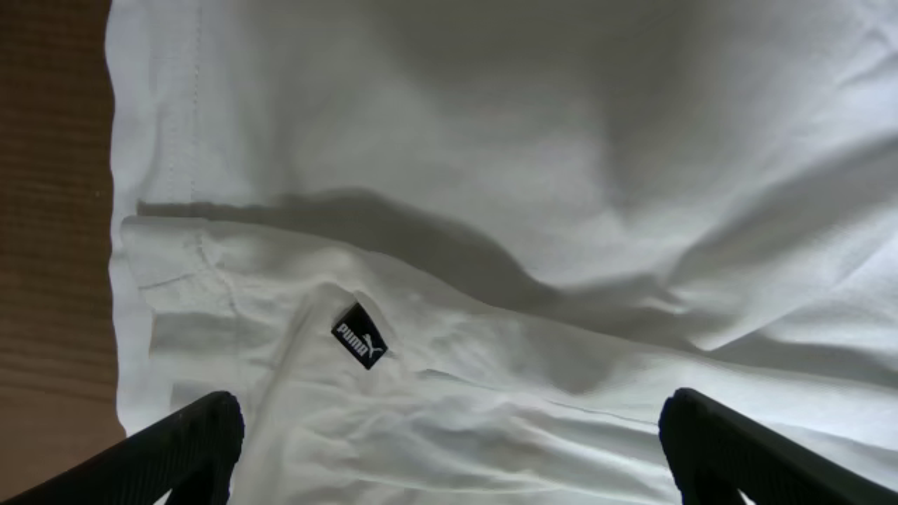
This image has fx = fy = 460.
(1) Hit the fabric at (x=615, y=160) from its right side, as seen in the image: would it move toward the picture's middle?
A: yes
B: no
Solution: A
(2) Is the part of the fabric at (x=615, y=160) lost if only the left half of the frame is kept?
A: yes
B: no
Solution: A
